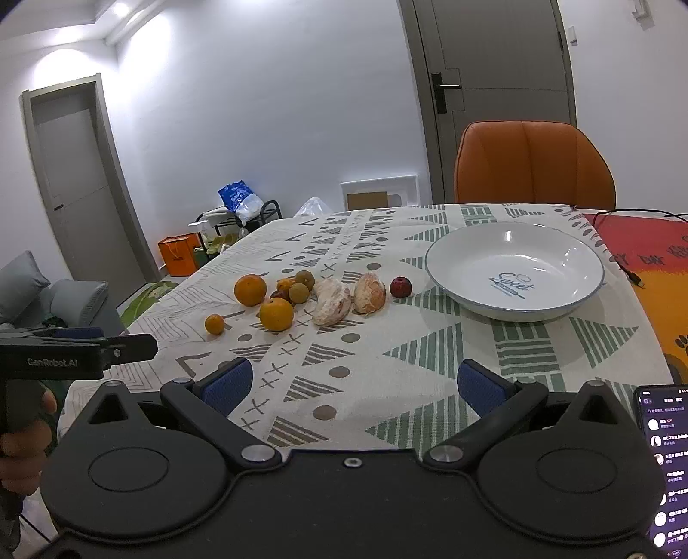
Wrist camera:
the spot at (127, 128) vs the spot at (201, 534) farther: The spot at (127, 128)
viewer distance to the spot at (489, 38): 121.6 cm
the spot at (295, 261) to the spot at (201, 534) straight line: 47.2 cm
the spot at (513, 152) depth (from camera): 74.7 cm
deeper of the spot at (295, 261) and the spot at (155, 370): The spot at (295, 261)
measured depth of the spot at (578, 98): 117.2 cm
